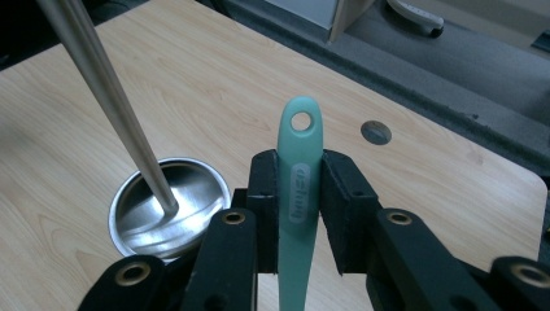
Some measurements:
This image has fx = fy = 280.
Input: Estimate, in the real 3D scene, the distance from the point at (251,237) to the point at (27,237). Round it. Answer in a sentence.
Output: The Euclidean distance from the point at (251,237) to the point at (27,237) measures 0.39 m.
Input: Estimate, in the real 3D scene, the distance from the teal spatula located at (298,188) to the point at (165,172). Round it. Answer in a sentence.
Output: The Euclidean distance from the teal spatula located at (298,188) to the point at (165,172) measures 0.31 m.
Input: Estimate, in the real 3D scene, the distance from the point at (256,13) to the point at (265,132). Round it. Answer in a sentence.
Output: The Euclidean distance from the point at (256,13) to the point at (265,132) measures 1.52 m.
Input: Estimate, in the real 3D scene, the distance from the point at (166,207) to the point at (56,296). Round it. Answer in a sentence.
Output: The Euclidean distance from the point at (166,207) to the point at (56,296) measures 0.14 m.
Input: Farther one, the teal spatula located at (298,188) or the point at (265,132)? Answer in a sentence.
Output: Of the teal spatula located at (298,188) and the point at (265,132), the more distant from the viewpoint is the point at (265,132).
Input: distance camera the point at (166,207)
Round it. Answer in a sentence.
Output: The estimated depth of the point at (166,207) from the camera is 0.33 m.
Input: Camera distance of the point at (251,237)? Round it. Answer in a sentence.
Output: The estimated depth of the point at (251,237) from the camera is 0.06 m.
